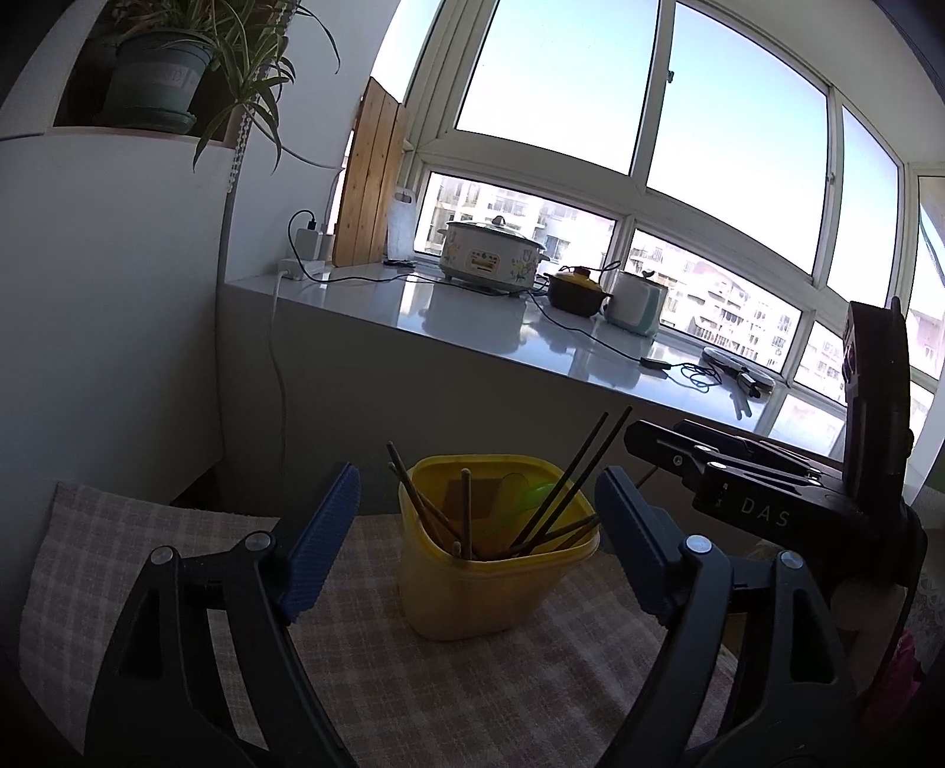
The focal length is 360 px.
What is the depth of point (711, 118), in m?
0.815
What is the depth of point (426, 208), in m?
1.093
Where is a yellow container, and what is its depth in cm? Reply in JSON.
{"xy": [450, 598], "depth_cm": 20.8}
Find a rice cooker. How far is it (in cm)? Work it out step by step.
Location: (490, 254)
Edge pixels: (445, 240), (540, 262)
Span in the image = √((540 − 445)² + (262 − 240)²) = 98 px
Real span ≈ 23.9 cm
Distance = focal length × real span ÷ span in the image = 360 × 23.9 ÷ 98 = 87.8 cm
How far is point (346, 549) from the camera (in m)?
0.315
